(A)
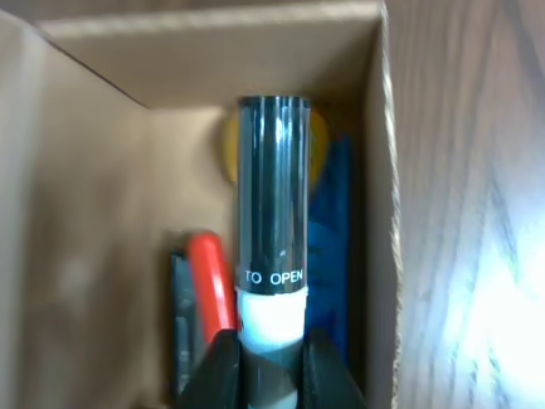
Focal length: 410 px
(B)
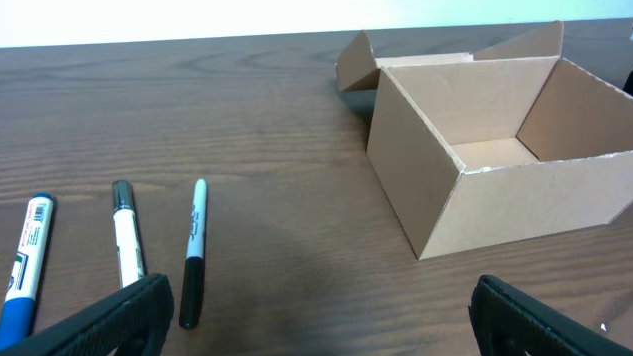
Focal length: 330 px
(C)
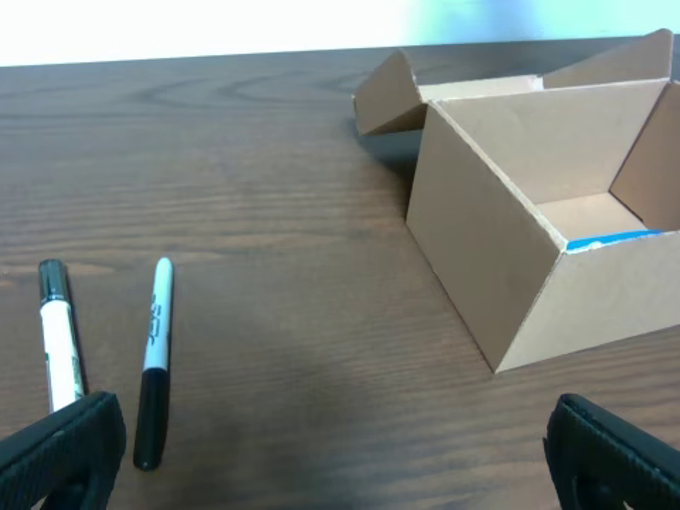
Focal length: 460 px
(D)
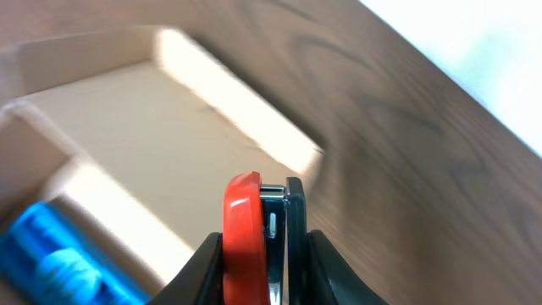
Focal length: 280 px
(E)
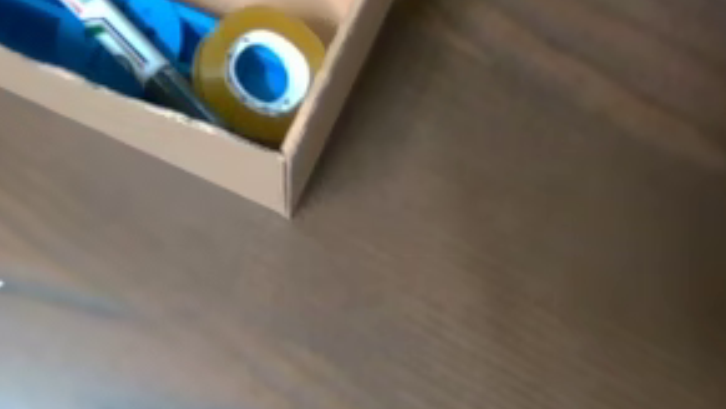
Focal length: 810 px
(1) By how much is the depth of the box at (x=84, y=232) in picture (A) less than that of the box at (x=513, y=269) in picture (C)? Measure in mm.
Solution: 42 mm.
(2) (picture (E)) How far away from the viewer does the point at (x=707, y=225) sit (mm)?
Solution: Approximately 378 mm.
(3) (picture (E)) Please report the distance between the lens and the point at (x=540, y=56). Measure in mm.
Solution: Approximately 388 mm.
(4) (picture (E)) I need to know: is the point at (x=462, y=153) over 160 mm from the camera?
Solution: Yes.
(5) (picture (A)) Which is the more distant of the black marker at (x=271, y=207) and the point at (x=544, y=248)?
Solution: The point at (x=544, y=248).
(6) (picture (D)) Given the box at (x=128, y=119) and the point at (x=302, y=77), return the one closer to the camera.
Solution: The box at (x=128, y=119).
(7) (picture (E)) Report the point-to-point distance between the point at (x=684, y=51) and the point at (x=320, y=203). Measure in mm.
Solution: Approximately 178 mm.
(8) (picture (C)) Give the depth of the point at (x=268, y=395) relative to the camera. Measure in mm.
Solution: Approximately 245 mm.
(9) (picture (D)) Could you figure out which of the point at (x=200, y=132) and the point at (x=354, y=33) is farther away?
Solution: The point at (x=354, y=33).
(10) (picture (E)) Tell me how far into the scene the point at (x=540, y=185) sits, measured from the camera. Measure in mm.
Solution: Approximately 375 mm.
